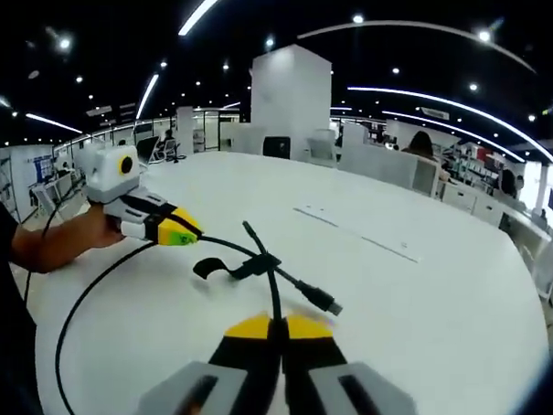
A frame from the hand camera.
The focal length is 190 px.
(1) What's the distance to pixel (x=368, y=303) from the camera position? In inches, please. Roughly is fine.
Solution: I'd estimate 7 in.
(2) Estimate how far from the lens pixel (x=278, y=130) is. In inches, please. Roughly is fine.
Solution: Pixel (x=278, y=130) sits about 115 in away.
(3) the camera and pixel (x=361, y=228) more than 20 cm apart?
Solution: Yes.
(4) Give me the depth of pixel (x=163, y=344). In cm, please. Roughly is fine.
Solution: Pixel (x=163, y=344) sits about 12 cm away.
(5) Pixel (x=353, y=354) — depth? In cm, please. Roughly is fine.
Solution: The camera is 13 cm from pixel (x=353, y=354).
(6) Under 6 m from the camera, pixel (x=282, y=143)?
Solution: Yes.
